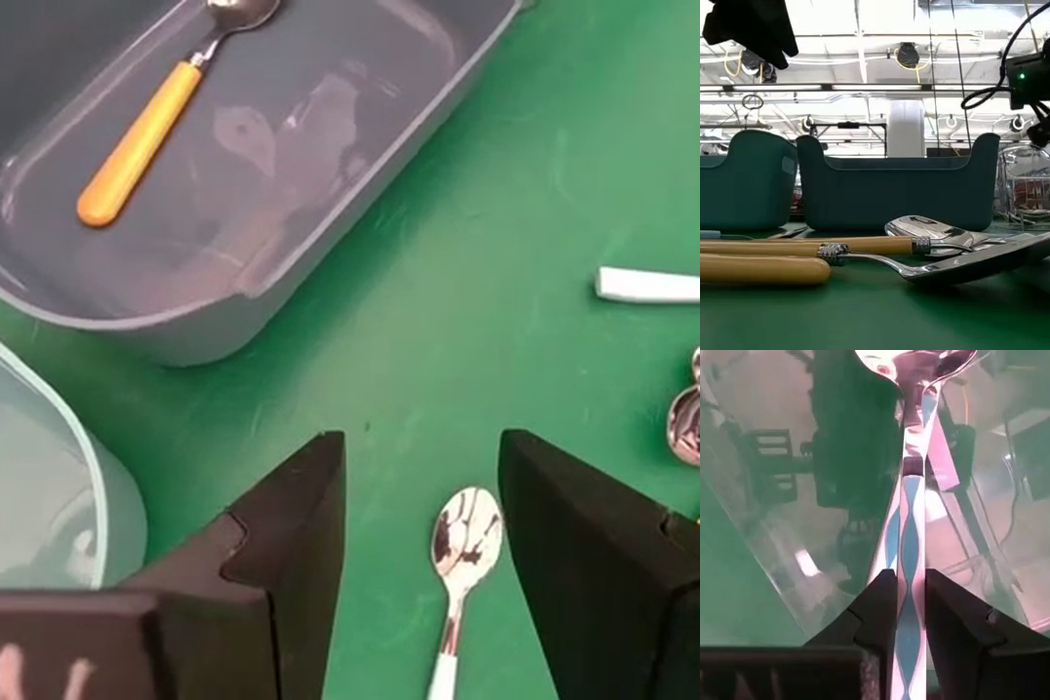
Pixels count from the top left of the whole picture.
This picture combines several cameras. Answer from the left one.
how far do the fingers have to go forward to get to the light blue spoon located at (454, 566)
Around 126 millimeters forward.

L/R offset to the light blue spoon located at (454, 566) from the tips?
It's 29 millimeters to the right.

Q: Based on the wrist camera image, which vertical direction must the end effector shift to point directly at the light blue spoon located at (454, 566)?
Down, as the camera sees it.

